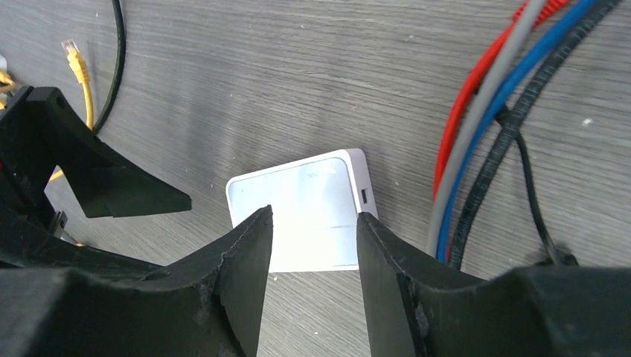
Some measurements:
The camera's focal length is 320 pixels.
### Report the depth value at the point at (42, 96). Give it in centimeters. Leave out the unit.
18.7

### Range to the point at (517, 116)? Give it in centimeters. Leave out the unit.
15.0

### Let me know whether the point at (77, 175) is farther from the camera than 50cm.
no

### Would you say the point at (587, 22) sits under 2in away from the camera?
no

